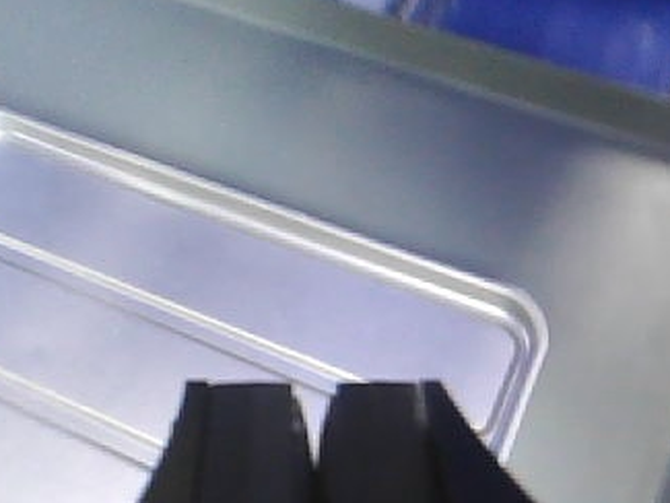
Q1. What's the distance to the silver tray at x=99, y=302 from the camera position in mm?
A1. Depth: 354 millimetres.

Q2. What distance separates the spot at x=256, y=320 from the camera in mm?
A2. Estimated at 345 millimetres.

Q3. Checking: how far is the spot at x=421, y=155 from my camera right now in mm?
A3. Roughly 366 millimetres.

